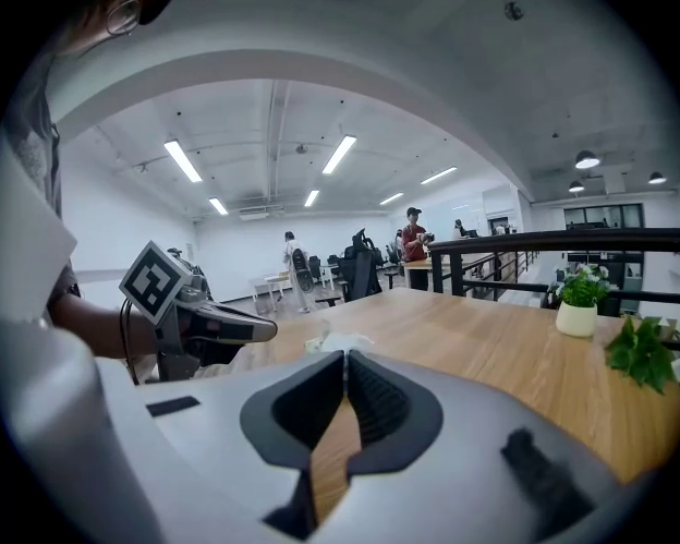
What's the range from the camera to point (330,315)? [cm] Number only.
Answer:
75.6
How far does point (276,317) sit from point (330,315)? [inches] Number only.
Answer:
110.8
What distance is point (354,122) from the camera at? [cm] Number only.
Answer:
254.9
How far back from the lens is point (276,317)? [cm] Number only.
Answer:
317.4
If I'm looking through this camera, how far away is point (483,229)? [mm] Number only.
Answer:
3743
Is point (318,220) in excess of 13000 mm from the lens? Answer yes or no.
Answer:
no
